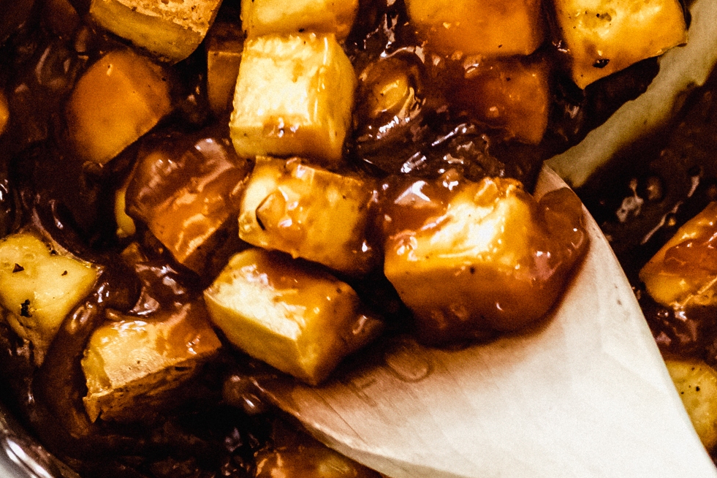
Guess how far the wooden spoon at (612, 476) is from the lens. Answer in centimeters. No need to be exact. about 34 centimeters
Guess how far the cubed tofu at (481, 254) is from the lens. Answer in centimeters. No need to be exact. about 34 centimeters
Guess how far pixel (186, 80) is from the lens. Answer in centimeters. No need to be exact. about 38 centimeters
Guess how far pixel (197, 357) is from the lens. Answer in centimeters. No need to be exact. about 36 centimeters
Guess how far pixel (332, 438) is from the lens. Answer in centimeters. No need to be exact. about 36 centimeters
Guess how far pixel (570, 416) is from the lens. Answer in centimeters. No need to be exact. about 35 centimeters
